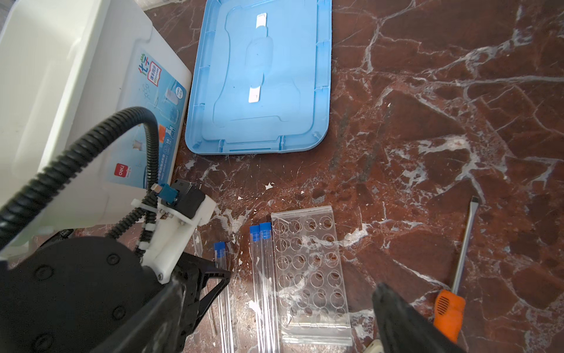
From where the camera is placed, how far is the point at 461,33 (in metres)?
0.257

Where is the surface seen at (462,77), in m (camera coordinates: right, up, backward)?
(0.234, 0.116, -0.247)

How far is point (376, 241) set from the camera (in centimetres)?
24.1

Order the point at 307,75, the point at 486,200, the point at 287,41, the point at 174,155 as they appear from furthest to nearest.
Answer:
the point at 174,155 > the point at 287,41 > the point at 307,75 > the point at 486,200

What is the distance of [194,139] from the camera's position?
35.1cm

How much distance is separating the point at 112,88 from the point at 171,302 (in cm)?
27.3

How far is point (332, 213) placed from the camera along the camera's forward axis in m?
0.253

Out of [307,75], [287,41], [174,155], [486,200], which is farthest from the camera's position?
[174,155]

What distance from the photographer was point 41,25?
1.073 ft

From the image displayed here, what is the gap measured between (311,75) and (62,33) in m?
0.436

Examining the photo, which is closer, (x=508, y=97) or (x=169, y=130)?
(x=508, y=97)

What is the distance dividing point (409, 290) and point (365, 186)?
0.118 m

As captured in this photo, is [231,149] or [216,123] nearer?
[231,149]

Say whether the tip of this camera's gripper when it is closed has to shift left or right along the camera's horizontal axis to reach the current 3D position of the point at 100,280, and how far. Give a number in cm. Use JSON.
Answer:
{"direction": "left", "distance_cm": 9.4}

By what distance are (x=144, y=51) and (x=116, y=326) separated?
1.051 ft

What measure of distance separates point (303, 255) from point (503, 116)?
0.907 ft

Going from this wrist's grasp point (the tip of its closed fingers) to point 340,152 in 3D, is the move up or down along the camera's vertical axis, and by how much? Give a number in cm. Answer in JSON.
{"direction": "up", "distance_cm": 8.3}

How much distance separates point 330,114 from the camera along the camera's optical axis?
0.955ft

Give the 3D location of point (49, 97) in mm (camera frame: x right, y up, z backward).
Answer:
(-385, 130, -340)

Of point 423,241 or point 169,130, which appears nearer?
point 423,241

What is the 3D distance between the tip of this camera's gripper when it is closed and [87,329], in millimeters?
93

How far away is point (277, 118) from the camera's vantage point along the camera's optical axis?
0.311 metres

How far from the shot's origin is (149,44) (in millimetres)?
294

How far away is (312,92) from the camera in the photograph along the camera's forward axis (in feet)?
0.987

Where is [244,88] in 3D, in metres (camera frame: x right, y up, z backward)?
(-0.052, 0.144, -0.343)

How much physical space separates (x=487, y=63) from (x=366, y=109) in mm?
141

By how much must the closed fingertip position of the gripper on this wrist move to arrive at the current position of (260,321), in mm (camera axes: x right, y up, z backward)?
(-17, -129, -171)
